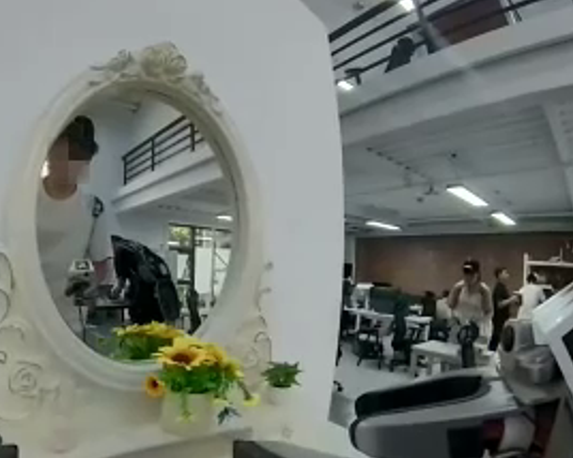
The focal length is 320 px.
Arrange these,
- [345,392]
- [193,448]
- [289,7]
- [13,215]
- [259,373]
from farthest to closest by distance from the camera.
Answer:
[345,392] → [289,7] → [259,373] → [193,448] → [13,215]

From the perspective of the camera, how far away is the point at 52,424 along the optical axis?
1.266ft

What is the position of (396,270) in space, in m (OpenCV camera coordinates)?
(2.333, 0.817, 7.262)

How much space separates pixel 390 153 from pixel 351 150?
1.784ft

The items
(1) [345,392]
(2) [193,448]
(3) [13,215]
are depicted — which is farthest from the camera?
(1) [345,392]

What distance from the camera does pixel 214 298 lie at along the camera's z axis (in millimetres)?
721

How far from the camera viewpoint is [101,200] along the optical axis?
1.750 ft

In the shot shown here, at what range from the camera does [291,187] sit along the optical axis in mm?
932

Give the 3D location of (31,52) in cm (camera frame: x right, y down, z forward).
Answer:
(-43.0, -36.5, 45.2)

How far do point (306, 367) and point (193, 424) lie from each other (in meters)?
0.51

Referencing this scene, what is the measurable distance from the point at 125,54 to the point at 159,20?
194mm

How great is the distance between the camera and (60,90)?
469 millimetres

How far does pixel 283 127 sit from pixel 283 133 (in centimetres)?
2.0

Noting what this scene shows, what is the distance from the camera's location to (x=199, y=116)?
708 mm

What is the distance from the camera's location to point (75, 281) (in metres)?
0.48

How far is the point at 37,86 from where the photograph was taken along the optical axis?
1.488 ft

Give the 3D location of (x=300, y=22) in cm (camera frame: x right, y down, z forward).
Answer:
(9.6, -70.9, 112.1)

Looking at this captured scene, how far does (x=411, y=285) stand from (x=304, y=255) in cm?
674.1

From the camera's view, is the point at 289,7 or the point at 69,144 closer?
the point at 69,144

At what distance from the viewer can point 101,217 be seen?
531mm

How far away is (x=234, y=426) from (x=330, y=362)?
53.6cm
